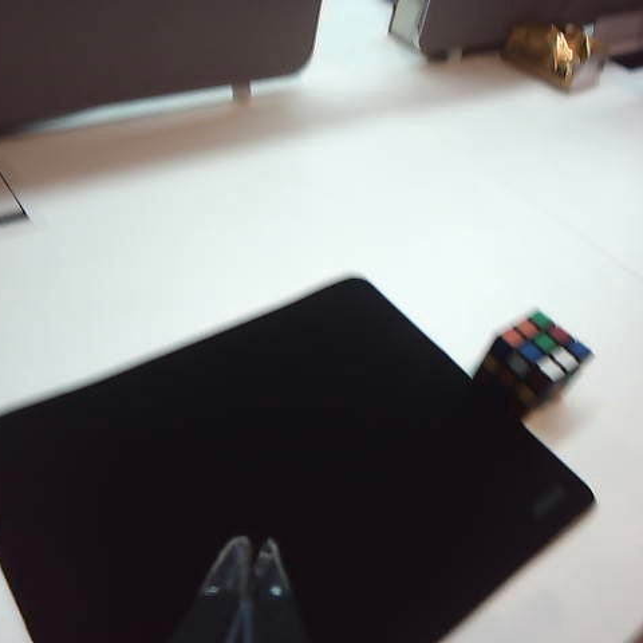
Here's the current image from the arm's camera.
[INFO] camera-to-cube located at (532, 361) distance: 18.2 inches
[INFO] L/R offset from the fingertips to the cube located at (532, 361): Right 6.8 inches
